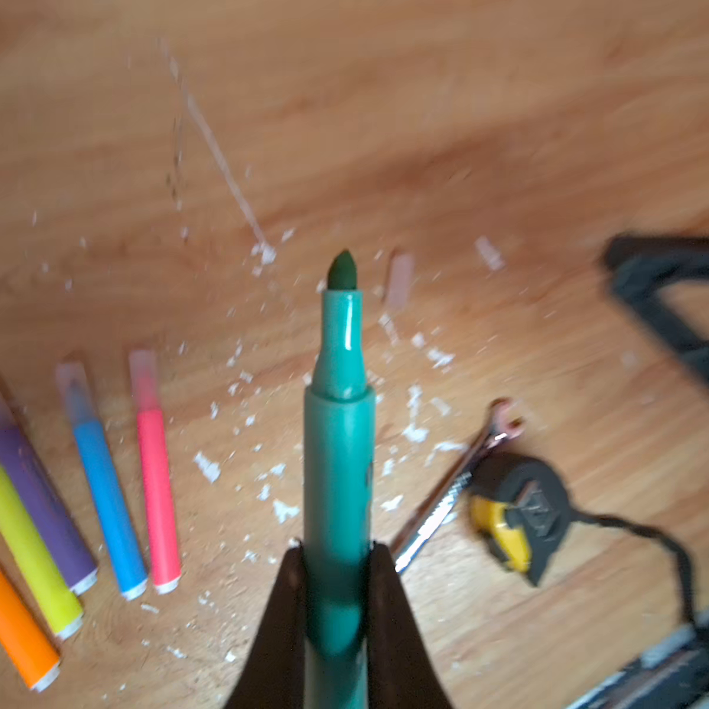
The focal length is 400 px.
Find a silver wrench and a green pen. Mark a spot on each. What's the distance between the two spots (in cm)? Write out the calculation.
Silver wrench: at (503, 429), depth ≈ 29.0 cm
Green pen: at (338, 397), depth ≈ 7.9 cm
Gap in the image plane ≈ 13.4 cm
Depth gap = 29.0 − 7.9 = 21.1 cm
Total distance = √(gap in the image plane² + depth gap²) = √(13.4² + 21.1²) = 25.0 cm
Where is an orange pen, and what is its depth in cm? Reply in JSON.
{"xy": [10, 621], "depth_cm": 21.3}
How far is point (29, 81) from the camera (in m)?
0.274
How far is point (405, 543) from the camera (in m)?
0.265
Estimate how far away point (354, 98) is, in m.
0.318
